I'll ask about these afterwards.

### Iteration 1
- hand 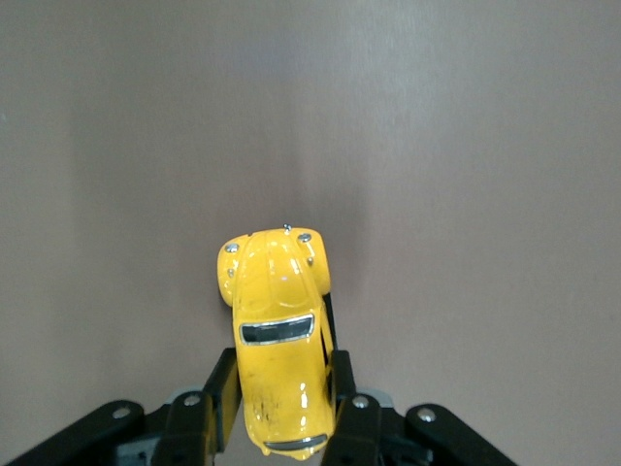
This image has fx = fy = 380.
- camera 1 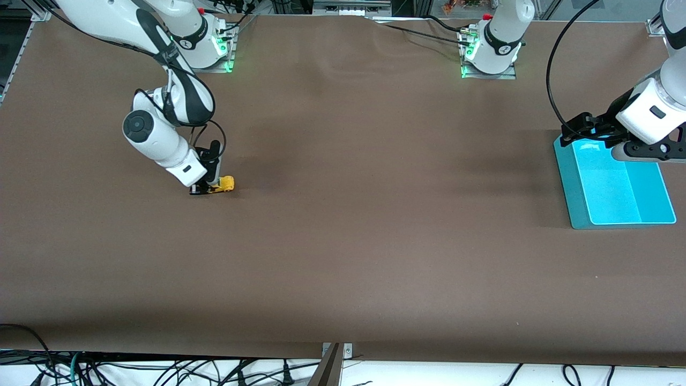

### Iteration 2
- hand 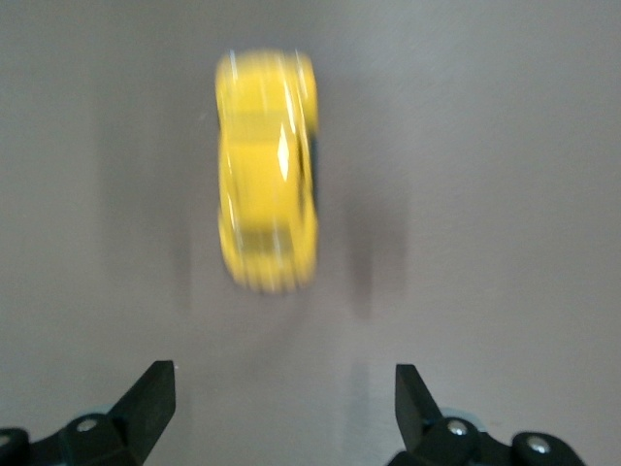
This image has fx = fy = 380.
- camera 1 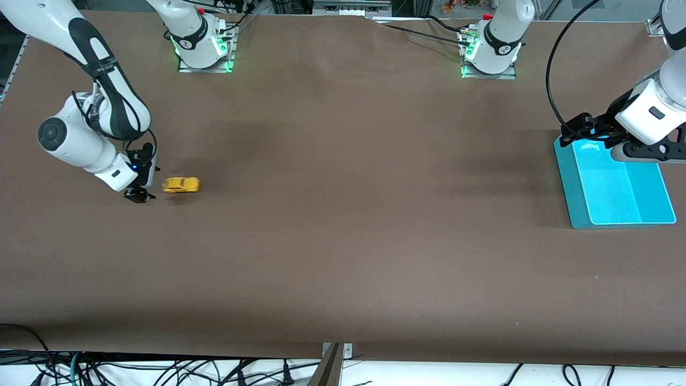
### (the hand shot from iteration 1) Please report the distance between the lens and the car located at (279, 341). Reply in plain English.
The camera is separated from the car located at (279, 341) by 0.141 m.

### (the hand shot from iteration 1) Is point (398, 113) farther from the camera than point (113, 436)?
Yes.

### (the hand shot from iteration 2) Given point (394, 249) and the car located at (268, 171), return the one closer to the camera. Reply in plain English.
Out of point (394, 249) and the car located at (268, 171), closest to the camera is the car located at (268, 171).

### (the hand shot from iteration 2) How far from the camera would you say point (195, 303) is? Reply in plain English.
From the look of it, point (195, 303) is 0.195 m from the camera.

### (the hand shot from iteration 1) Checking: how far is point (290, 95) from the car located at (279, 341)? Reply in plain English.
Measured point to point, point (290, 95) and the car located at (279, 341) are 0.111 m apart.

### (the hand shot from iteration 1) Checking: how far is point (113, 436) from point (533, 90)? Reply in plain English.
Straight-line distance, point (113, 436) to point (533, 90): 0.214 m.

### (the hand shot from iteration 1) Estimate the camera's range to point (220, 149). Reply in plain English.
The depth of point (220, 149) is 0.177 m.

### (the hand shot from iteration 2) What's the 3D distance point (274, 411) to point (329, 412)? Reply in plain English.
The actual distance between point (274, 411) and point (329, 412) is close to 0.029 m.

